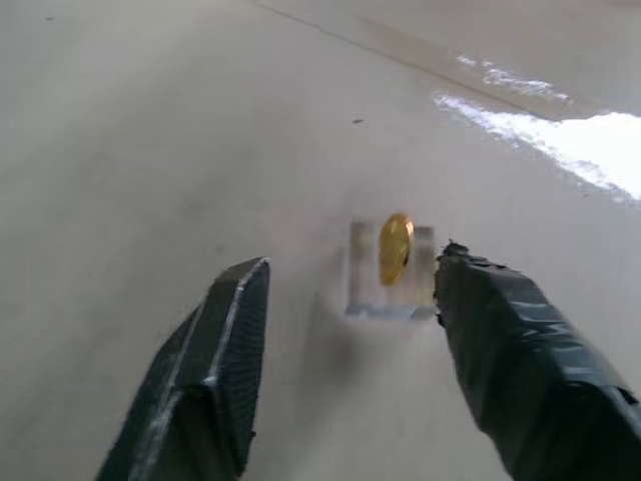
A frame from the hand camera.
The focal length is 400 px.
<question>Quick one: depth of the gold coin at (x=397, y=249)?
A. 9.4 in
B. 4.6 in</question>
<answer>B. 4.6 in</answer>
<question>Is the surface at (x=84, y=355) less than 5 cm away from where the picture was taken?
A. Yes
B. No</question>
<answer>B. No</answer>
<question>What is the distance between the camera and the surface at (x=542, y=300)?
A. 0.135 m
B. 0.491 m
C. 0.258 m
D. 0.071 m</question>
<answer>D. 0.071 m</answer>
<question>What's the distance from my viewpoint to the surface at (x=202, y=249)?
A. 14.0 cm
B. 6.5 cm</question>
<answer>A. 14.0 cm</answer>
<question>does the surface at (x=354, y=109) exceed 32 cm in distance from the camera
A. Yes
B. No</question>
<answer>B. No</answer>
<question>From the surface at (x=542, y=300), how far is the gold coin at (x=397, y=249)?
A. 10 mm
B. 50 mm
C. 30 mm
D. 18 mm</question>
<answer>B. 50 mm</answer>
